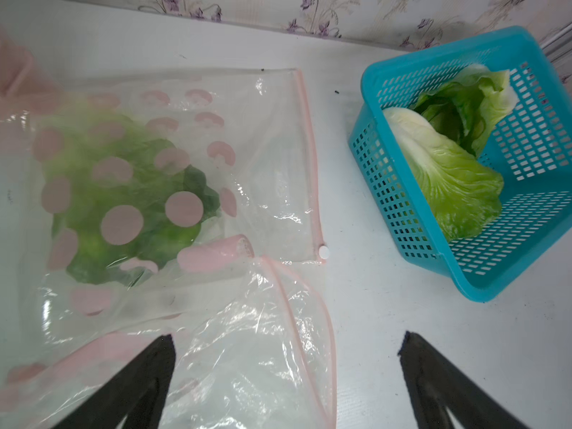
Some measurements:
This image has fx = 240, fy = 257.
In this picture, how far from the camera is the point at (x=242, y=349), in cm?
27.1 centimeters

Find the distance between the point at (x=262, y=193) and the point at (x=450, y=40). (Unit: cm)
49.7 centimeters

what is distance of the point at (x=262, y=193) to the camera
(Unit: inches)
12.3 inches

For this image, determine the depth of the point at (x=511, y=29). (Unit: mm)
357 millimeters

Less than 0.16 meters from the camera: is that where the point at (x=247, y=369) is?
No

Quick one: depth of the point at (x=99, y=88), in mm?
287 millimeters

